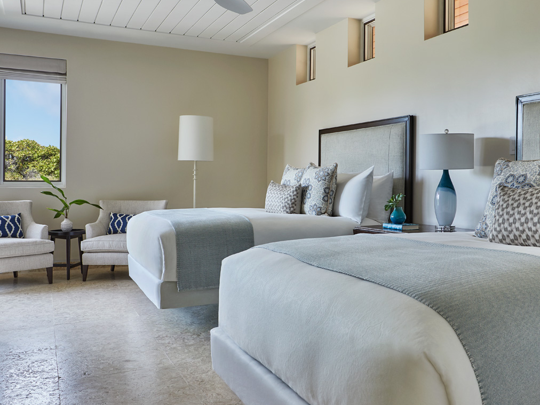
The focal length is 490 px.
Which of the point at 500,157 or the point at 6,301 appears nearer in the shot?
the point at 500,157

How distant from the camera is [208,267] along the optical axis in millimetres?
3132

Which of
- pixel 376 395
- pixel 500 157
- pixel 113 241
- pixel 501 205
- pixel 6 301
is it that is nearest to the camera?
pixel 376 395

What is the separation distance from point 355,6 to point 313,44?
120 centimetres

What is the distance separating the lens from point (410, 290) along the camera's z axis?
1.25 m

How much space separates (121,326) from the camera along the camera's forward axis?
11.2 ft

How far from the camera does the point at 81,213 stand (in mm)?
5635

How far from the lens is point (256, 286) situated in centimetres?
177

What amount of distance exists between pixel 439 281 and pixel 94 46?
210 inches

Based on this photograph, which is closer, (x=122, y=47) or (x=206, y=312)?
(x=206, y=312)

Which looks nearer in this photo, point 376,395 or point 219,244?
point 376,395

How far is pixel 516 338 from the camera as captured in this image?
1.12 meters

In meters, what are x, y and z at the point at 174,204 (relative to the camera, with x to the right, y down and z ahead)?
(-1.16, 0.02, 6.07)

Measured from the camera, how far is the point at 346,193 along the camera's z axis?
3.96m

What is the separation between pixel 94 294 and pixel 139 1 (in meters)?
2.60

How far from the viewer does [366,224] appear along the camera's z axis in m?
3.88

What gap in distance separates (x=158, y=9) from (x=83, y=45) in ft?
4.79

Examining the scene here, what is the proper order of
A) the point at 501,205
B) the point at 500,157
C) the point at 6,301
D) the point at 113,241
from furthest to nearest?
the point at 113,241 > the point at 6,301 > the point at 500,157 > the point at 501,205

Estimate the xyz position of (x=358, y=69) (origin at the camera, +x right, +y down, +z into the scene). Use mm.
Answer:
(849, -1268, 4593)

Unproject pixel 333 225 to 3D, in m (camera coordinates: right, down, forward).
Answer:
(0.48, 0.17, 3.66)

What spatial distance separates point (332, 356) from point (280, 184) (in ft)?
10.1

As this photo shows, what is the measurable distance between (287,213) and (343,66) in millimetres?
1790

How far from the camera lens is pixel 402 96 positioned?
13.3 feet
